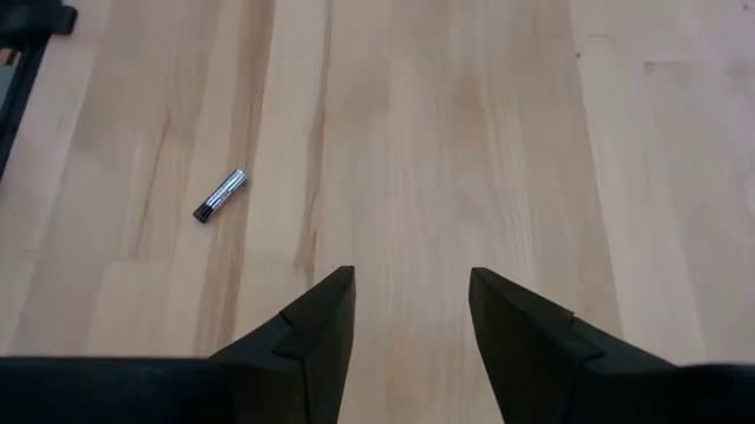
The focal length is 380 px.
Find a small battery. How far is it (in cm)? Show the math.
Location: (237, 178)
Edges: (197, 219), (244, 171)
Size in pixels = √((244 - 197)² + (219 - 171)²) = 67 px
Real size ≈ 4.4 cm
Distance = focal length × real size / size in pixels = 380 × 4.4 / 67 = 25.0 cm
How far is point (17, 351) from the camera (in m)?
0.23
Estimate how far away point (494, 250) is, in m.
0.24
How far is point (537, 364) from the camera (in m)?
0.07
